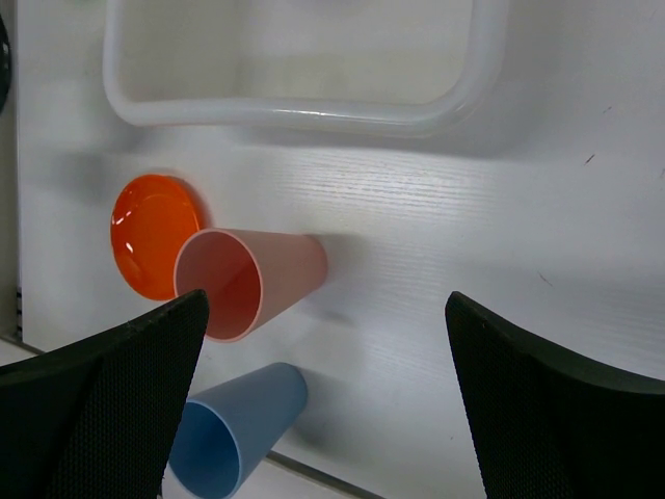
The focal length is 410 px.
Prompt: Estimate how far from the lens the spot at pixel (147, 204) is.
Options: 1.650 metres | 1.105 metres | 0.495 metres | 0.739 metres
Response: 0.495 metres

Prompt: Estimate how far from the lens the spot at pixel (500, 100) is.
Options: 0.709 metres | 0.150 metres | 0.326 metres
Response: 0.326 metres

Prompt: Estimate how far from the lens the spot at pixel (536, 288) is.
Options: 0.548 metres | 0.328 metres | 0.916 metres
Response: 0.328 metres

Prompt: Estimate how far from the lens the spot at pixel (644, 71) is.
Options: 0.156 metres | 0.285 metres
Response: 0.285 metres

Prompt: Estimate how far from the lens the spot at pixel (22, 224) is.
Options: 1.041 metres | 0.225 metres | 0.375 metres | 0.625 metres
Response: 0.625 metres

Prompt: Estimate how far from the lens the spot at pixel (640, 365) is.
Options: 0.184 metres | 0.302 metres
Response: 0.302 metres

